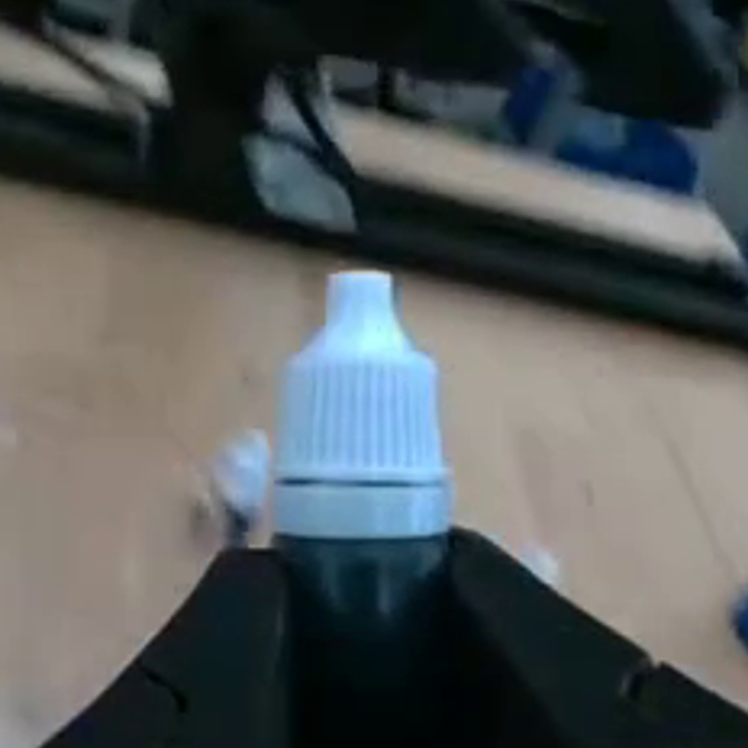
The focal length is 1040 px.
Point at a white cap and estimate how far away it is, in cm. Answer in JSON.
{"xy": [359, 423], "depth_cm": 10.1}
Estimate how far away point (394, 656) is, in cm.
9.4
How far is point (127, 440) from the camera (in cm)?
41.1
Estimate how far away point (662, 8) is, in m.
0.306
